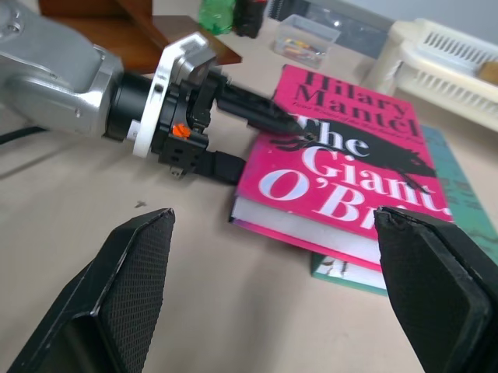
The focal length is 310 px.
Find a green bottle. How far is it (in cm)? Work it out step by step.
Position in the image: (215, 12)
Edges: (199, 17), (232, 17)
Apparent size = 232 − 199 = 33 px
Physical size ≈ 5.7 cm
Distance = focal length × physical size ÷ apparent size = 310 × 5.7 ÷ 33 = 53.5 cm
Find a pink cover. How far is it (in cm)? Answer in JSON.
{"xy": [362, 159], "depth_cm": 25.5}
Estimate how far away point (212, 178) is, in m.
0.273
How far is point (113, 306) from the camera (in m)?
0.061
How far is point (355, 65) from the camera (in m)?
0.620
